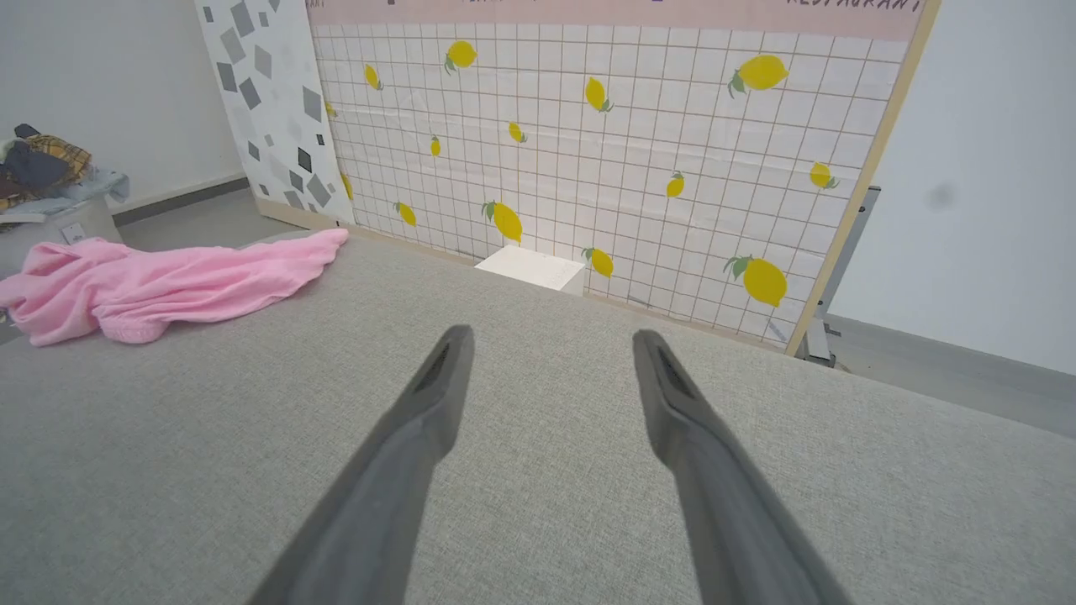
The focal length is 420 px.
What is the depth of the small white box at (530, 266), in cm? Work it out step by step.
Physical size ≈ 24.1 cm
Edge pixels: (489, 256), (582, 280)
Size in pixels = √((582 − 489)² + (280 − 256)²) = 96 px
Depth = focal length × physical size / size in pixels = 420 × 24.1 / 96 = 105.4 cm
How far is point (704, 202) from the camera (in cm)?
80.3
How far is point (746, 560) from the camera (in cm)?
5.7
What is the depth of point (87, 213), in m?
1.123
